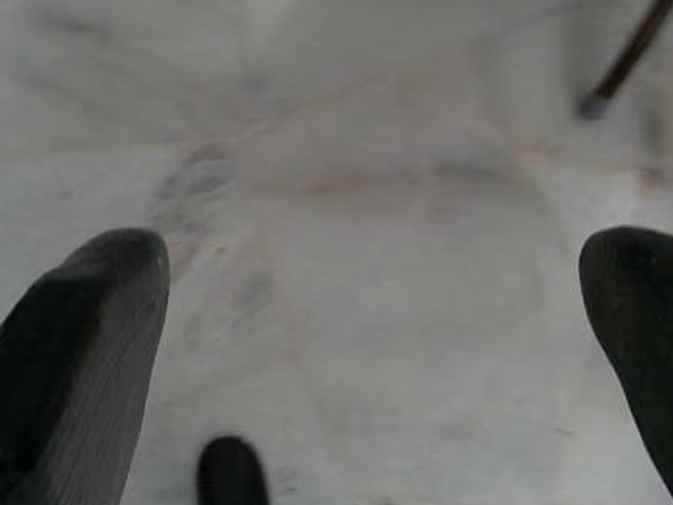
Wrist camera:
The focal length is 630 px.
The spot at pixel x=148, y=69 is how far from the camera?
0.747 m
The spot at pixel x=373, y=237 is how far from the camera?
0.702 m
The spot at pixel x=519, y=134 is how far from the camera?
0.761 m
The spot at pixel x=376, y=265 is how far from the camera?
0.695 m
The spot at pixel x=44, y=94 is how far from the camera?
0.738 m
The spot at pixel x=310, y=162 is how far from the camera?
0.716 m
